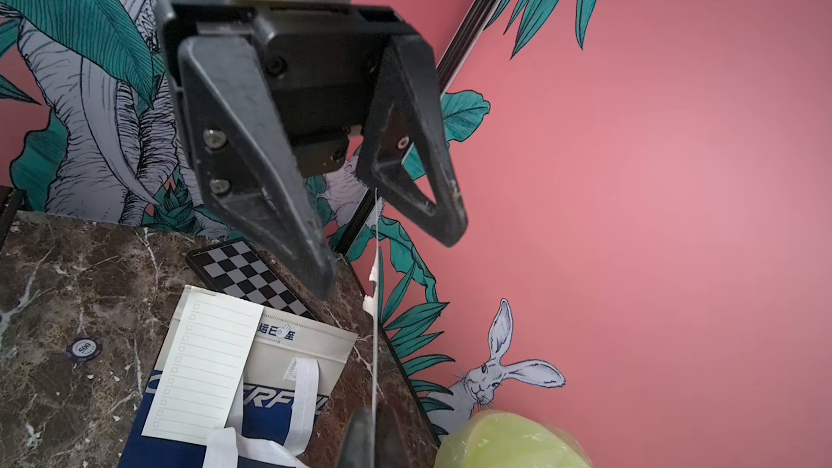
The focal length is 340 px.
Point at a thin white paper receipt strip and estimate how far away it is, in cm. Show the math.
Position in the image: (200, 379)
Edges: (167, 359), (240, 381)
Apparent span = √((240 − 167)² + (381 − 359)²) = 76 px
Physical span ≈ 7.1 cm
Depth = focal length × physical span / apparent span = 340 × 7.1 / 76 = 31.8 cm
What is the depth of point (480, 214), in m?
0.73
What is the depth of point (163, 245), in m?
0.69
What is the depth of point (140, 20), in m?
0.54
